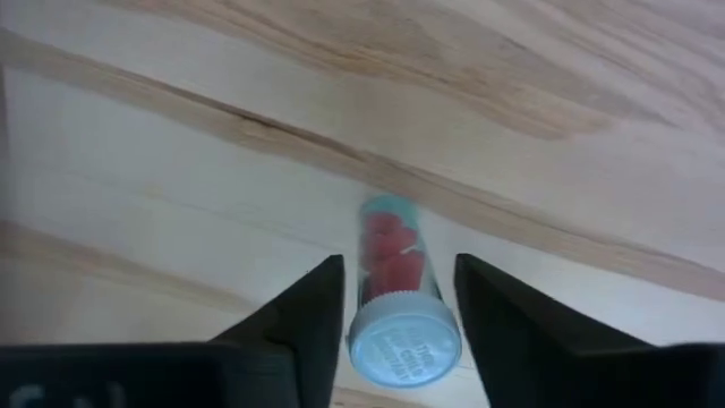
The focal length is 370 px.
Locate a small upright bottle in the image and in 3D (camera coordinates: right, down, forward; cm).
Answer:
[395, 296], at (0.7, 2.0, 8.3)

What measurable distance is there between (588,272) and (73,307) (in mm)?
220

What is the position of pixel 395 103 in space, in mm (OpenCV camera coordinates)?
(10, -34, 120)

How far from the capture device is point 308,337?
65 mm

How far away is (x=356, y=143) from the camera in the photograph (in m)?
0.126

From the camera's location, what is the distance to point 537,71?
116 millimetres

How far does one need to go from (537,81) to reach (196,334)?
171mm

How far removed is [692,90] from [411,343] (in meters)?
0.125

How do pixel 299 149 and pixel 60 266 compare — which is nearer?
pixel 299 149

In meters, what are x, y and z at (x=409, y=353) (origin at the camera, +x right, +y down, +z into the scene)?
(0.010, 0.033, 0.084)

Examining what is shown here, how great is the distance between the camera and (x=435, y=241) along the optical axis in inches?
5.68

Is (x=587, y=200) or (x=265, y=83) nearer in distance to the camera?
(x=265, y=83)

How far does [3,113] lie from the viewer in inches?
4.67

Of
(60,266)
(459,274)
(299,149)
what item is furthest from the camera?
(60,266)

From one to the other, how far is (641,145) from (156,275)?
0.191 metres

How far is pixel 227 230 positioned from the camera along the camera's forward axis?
140mm

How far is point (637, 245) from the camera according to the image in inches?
5.80

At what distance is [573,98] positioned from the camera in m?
0.120
